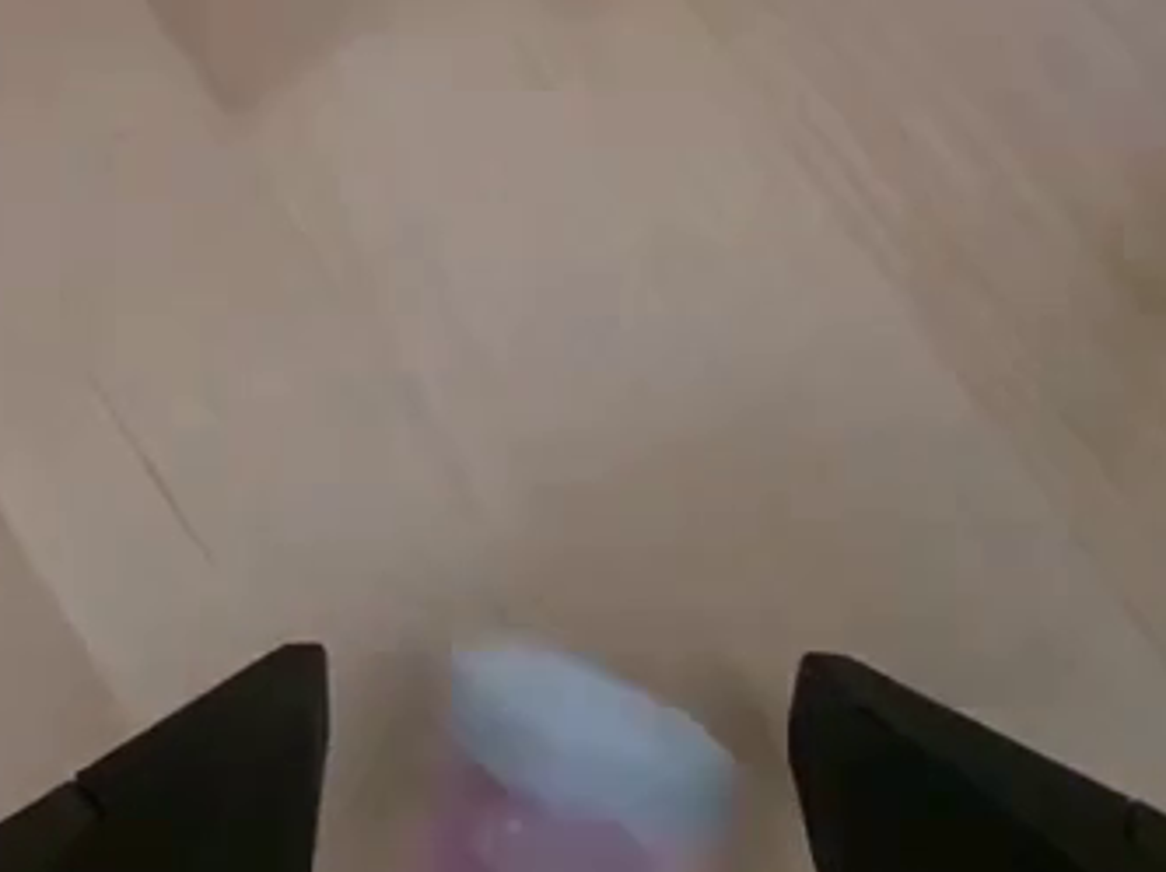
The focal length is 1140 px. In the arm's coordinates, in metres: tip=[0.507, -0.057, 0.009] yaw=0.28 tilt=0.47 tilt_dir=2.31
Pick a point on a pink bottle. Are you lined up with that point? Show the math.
Pink bottle: at (586, 775)
Where the gripper would land: (576, 699)
Error right in the image ≈ 0.001 m
Error up in the image ≈ -0.008 m
Image right, in the arm's axes = (cos(yaw), sin(yaw)) = (cos(0.28), sin(0.28)) = (0.961, 0.276)
Image up, in the arm's axes = (-sin(yaw), cos(yaw)) = (-0.276, 0.961)
Move = error right × image right + error up × image up = 0.001 × (0.961, 0.276) + (-0.008) × (-0.276, 0.961) = (0.003, -0.007) m
New position = tip + move = (0.507, -0.057) + (0.003, -0.007) = (0.510, -0.064) m
Length of the move = √(0.003² + (-0.007)²) = 0.008 m
Lined up (within 0.02 m)? 0.008 < 0.02, so yes
